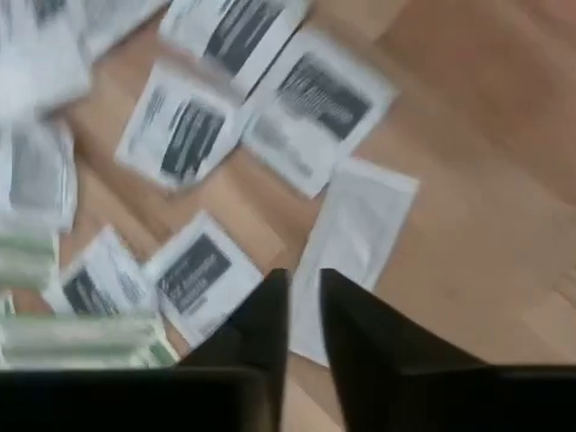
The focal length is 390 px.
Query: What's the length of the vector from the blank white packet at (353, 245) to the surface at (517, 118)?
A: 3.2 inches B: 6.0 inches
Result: A
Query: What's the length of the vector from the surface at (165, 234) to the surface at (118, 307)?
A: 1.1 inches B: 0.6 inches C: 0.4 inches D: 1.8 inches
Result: D
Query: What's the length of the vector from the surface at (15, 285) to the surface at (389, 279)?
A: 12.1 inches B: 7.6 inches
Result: B
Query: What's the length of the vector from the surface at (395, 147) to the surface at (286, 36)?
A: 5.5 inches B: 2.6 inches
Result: B
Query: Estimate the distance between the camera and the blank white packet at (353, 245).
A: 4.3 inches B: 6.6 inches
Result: B
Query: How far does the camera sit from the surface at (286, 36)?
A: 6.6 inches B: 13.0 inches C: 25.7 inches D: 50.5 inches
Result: A
